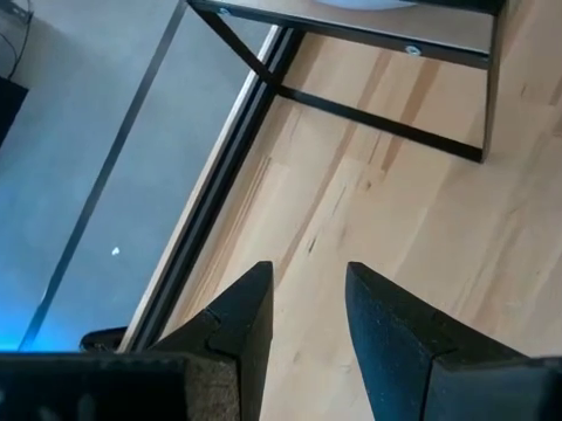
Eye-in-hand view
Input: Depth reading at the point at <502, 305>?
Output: About 26.9 centimeters.
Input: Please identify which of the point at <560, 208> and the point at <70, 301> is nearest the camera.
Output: The point at <560, 208>.
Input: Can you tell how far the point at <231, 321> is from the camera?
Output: About 6.9 centimeters.
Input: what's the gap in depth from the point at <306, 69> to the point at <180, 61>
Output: About 133.6 centimeters.
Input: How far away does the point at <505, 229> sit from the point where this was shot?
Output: About 27.7 centimeters.
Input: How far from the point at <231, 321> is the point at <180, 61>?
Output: About 184.3 centimeters.
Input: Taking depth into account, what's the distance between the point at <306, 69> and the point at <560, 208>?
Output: About 25.0 centimeters.
